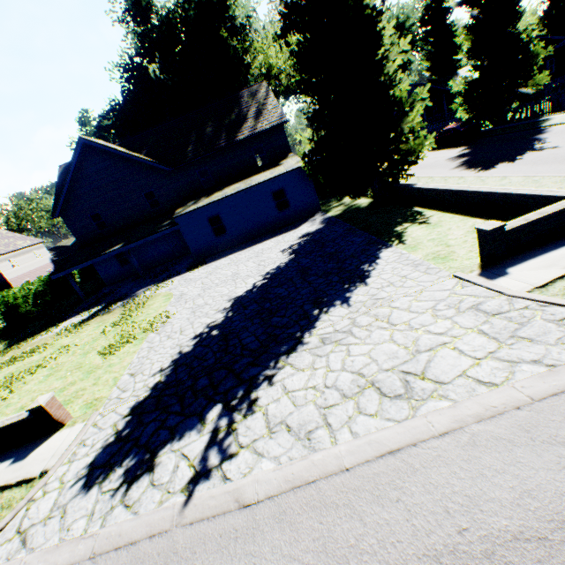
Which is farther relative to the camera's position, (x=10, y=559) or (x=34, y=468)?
(x=34, y=468)

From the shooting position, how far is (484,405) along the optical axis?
4000mm

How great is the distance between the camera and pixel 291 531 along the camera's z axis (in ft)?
11.5

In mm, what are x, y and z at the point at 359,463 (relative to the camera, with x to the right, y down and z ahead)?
(1073, 2520, 3924)

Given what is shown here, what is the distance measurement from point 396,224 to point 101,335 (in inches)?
572

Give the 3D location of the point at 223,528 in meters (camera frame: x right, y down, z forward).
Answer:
(-0.79, 3.32, 3.82)

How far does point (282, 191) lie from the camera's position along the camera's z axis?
2064cm

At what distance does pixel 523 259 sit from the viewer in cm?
660

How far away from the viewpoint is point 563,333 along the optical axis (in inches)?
179

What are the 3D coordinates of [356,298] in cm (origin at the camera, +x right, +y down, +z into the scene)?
(207, 46, 795)

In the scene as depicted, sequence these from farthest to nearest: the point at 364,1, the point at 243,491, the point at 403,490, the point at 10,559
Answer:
the point at 364,1
the point at 10,559
the point at 243,491
the point at 403,490

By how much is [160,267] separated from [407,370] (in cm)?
2324

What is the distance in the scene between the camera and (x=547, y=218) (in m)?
6.76

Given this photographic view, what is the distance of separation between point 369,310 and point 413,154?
10838mm

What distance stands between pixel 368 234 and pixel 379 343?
24.9 ft

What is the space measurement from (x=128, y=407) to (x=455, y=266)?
9.34 m

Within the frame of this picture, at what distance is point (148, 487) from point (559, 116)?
3042 centimetres

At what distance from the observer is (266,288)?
1114 cm

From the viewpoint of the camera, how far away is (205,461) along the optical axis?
486cm

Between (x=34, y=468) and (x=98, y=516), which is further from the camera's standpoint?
(x=34, y=468)

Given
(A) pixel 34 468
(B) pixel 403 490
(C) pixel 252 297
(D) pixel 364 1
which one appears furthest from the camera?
(D) pixel 364 1

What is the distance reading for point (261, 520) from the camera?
374cm

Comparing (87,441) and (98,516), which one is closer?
(98,516)
